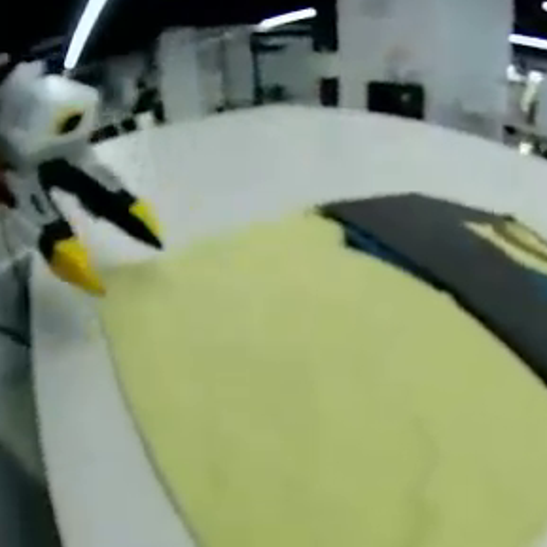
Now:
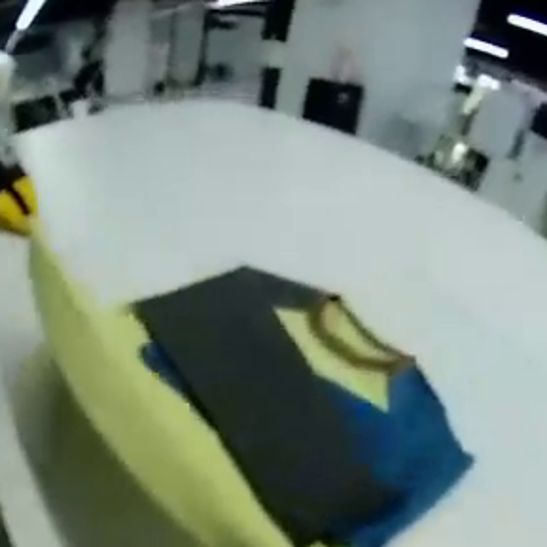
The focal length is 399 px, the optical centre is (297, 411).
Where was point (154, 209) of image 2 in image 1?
[241, 174]
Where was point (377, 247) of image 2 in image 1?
[484, 196]
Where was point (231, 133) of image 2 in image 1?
[307, 124]
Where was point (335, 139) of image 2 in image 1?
[412, 124]
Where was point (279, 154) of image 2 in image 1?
[360, 135]
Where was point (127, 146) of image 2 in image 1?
[202, 140]
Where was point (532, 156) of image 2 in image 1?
out of view
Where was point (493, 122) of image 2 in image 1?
out of view
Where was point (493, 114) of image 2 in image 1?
out of view
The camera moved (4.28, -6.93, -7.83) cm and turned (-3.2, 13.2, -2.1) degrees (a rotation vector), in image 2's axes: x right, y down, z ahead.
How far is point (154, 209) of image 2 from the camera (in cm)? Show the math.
Match in image 1: (241, 174)
Lens distortion: too large to triangulate
Depth by eye: about 55.3 cm
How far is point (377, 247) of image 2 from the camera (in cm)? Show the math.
Match in image 1: (484, 196)
Lens distortion: too large to triangulate
Depth by eye: about 56.9 cm
